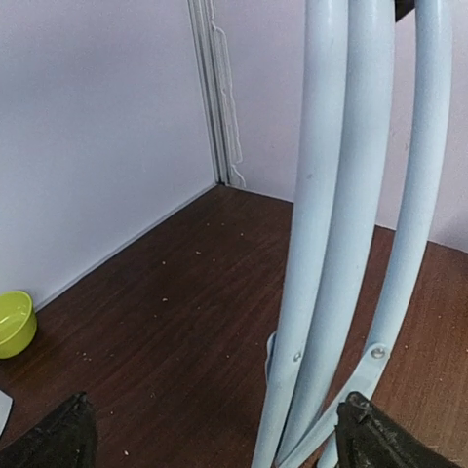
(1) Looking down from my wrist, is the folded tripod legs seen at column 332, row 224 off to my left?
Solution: No
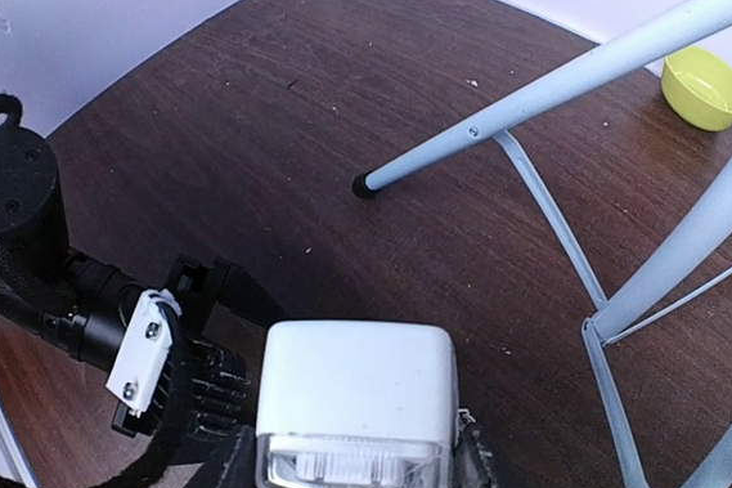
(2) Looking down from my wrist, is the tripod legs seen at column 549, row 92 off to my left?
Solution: No
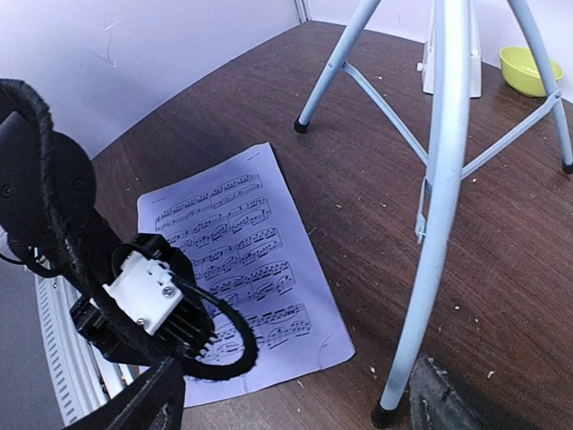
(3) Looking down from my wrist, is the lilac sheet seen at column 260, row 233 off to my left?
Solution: Yes
